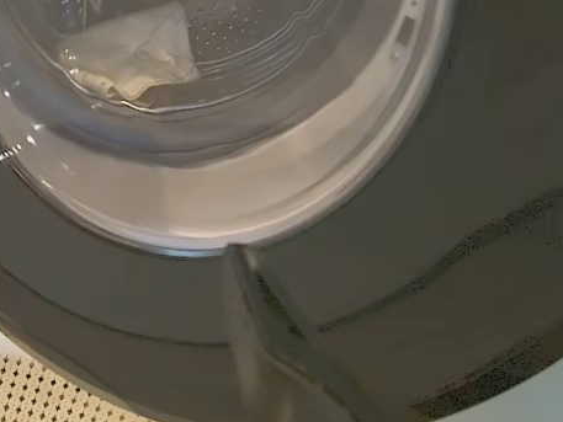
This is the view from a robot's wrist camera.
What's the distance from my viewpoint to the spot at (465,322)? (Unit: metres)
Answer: About 0.278 metres.
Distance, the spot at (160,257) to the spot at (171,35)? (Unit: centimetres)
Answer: About 17.9 centimetres.
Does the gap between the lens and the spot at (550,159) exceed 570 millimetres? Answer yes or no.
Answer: No.
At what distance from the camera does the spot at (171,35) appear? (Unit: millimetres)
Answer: About 439 millimetres.
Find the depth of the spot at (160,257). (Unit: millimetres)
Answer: About 357 millimetres.
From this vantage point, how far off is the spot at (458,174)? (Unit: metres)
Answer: About 0.275 metres.
